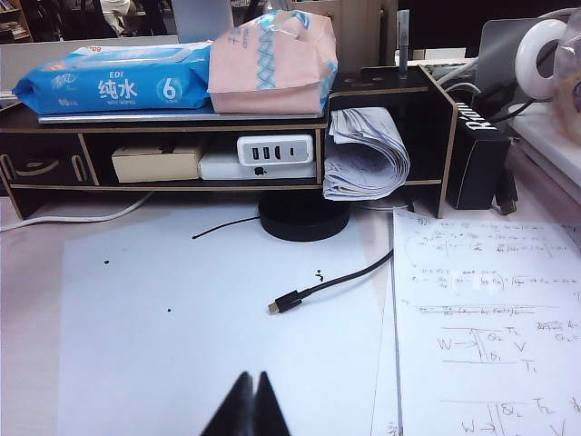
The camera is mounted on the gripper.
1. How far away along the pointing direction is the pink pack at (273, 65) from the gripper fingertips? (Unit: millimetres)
335 millimetres.
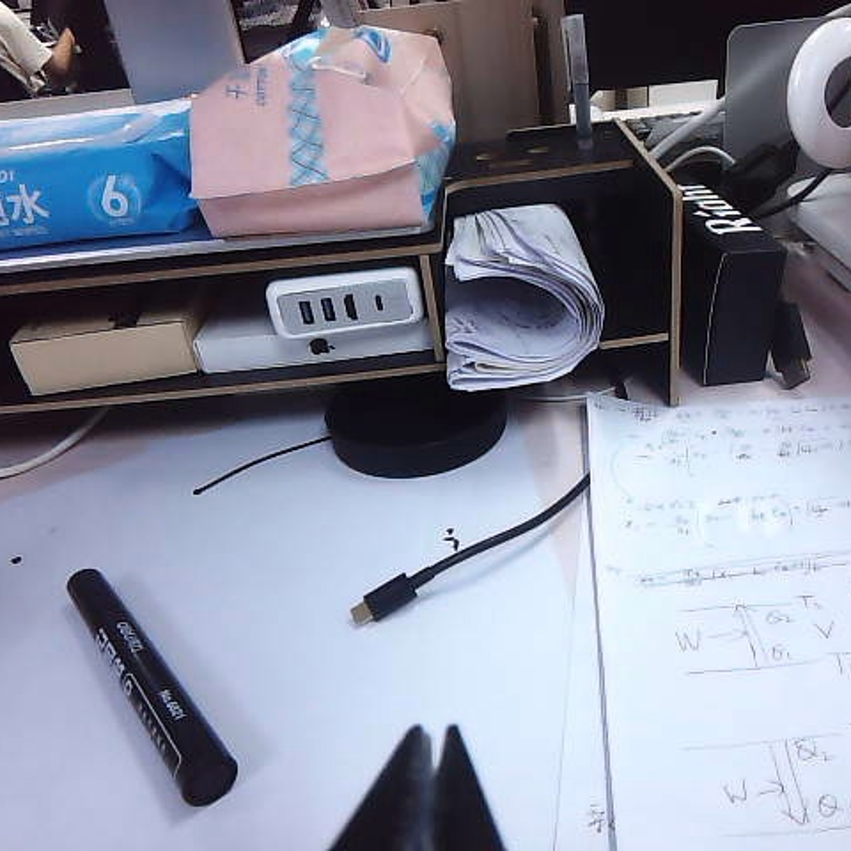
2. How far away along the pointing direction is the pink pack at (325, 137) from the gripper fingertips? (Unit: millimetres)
327 millimetres.
